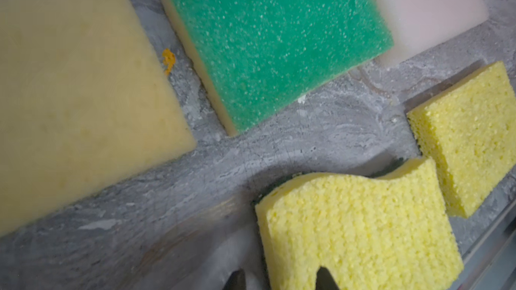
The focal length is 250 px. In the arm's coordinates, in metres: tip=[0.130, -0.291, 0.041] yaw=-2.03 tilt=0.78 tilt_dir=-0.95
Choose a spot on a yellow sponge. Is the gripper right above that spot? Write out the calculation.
Yellow sponge: pixel (370, 228)
Going straight down, the gripper lands at: (260, 265)
Error right in the image ~ 0.054 m
Error up in the image ~ 0.012 m
Image right, in the arm's axes = (cos(yaw), sin(yaw)) = (cos(-2.03), sin(-2.03)) = (-0.443, -0.896)
Image up, in the arm's axes = (-sin(yaw), cos(yaw)) = (0.896, -0.443)
Move = error right * image right + error up * image up = 0.054 * (-0.443, -0.896) + 0.012 * (0.896, -0.443) = (-0.013, -0.054) m
New position = tip + move = (0.130, -0.291) + (-0.013, -0.054) = (0.117, -0.345) m
Distance to move = sqrt((-0.013)**2 + (-0.054)**2) = 0.056 m
Lined up (within 0.02 m)? 0.056 >= 0.02, so no
